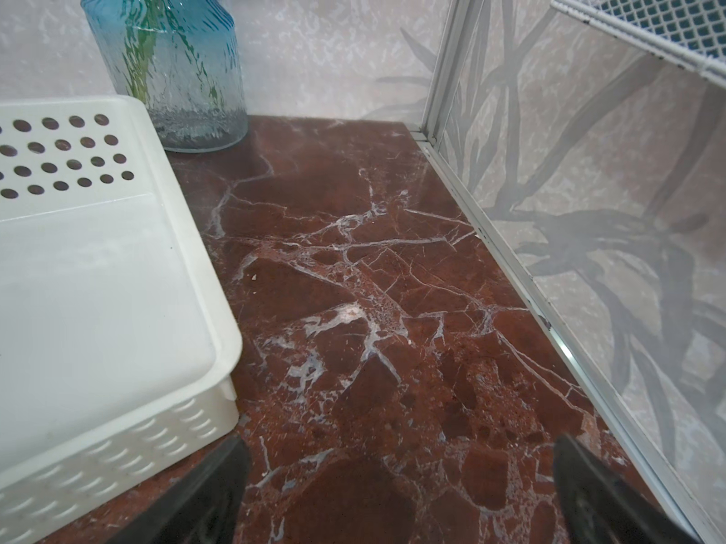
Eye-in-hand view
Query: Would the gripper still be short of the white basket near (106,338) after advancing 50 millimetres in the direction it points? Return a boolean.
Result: true
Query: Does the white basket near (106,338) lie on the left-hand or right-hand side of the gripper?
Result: left
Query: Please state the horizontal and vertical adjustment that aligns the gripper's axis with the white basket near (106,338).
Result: left by 194 millimetres; down by 38 millimetres
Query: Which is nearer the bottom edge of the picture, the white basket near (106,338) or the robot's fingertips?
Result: the robot's fingertips
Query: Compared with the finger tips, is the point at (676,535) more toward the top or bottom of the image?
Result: bottom
